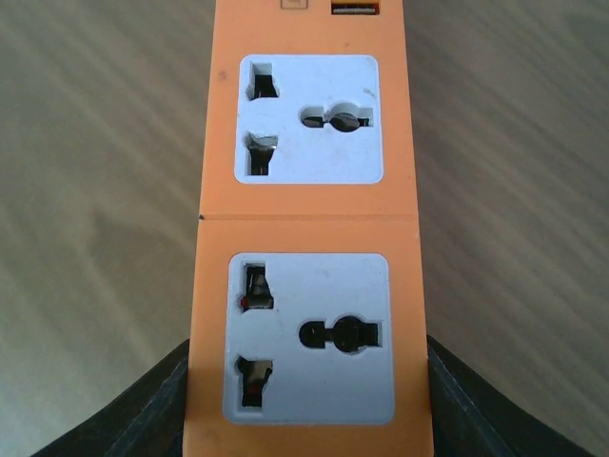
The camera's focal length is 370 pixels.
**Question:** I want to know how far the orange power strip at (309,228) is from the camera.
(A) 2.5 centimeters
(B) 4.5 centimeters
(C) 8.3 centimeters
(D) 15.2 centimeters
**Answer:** C

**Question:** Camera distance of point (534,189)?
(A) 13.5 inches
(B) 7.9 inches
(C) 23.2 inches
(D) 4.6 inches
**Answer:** D

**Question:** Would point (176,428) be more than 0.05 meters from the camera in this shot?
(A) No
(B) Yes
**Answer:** B

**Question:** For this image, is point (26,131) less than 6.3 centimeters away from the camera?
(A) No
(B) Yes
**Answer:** A

